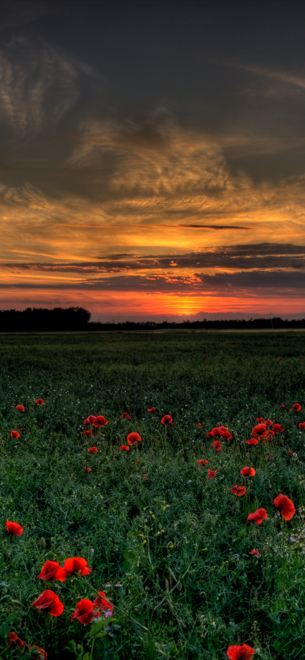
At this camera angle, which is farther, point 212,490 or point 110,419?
point 110,419

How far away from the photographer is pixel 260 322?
45.3 metres

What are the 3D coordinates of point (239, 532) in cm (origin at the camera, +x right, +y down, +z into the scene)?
(62, 145, 286)

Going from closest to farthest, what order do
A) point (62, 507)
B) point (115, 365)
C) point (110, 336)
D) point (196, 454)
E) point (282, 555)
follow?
1. point (282, 555)
2. point (62, 507)
3. point (196, 454)
4. point (115, 365)
5. point (110, 336)

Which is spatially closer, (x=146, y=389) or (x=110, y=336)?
(x=146, y=389)

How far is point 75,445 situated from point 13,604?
2836mm

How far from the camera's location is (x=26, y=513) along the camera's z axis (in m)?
3.36

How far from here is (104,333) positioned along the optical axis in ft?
120

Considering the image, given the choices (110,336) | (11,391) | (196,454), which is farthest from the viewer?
(110,336)

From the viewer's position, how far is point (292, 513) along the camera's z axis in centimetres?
271

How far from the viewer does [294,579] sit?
2.45 meters

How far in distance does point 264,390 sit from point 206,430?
2.69 meters

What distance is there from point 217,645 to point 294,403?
4.64 metres

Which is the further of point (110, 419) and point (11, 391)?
point (11, 391)

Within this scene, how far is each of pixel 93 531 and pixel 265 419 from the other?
369cm

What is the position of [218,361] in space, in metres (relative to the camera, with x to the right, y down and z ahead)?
(2.08, 1.00, 12.66)

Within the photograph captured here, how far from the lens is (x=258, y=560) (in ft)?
8.68

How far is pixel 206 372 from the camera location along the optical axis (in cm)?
1005

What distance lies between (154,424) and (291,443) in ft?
6.78

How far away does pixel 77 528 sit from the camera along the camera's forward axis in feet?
10.2

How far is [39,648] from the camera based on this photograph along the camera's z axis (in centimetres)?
194

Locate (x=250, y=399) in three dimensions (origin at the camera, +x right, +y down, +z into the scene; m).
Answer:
(1.80, 1.27, 7.33)

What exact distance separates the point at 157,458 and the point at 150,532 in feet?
5.54
